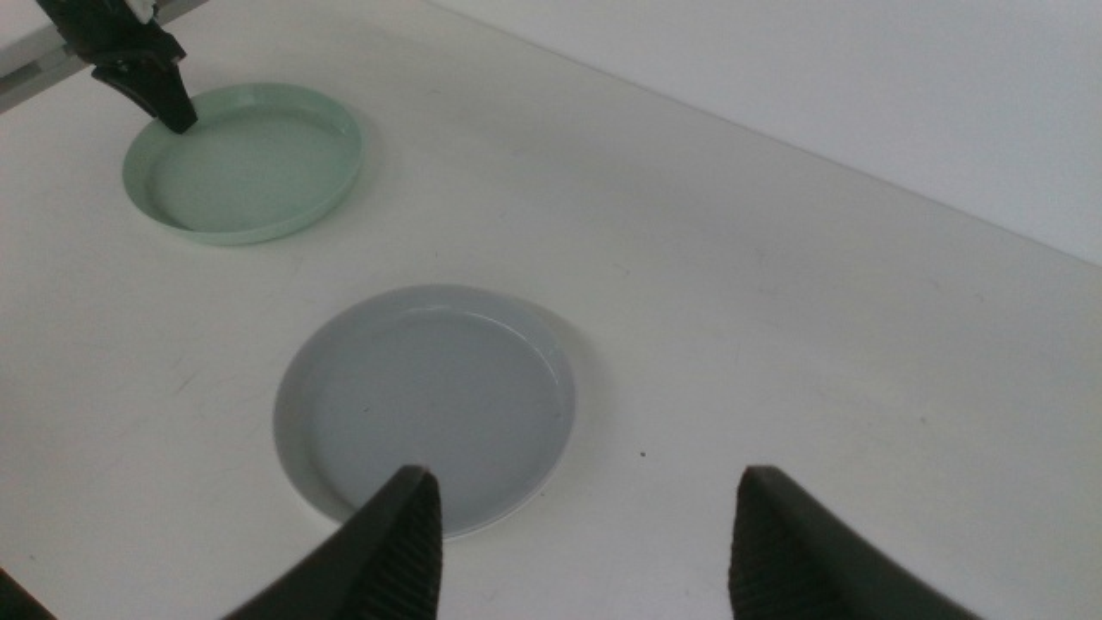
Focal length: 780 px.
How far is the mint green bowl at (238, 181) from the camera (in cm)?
62.5
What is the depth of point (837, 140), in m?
0.656
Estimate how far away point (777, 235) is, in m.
0.602
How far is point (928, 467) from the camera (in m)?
0.481
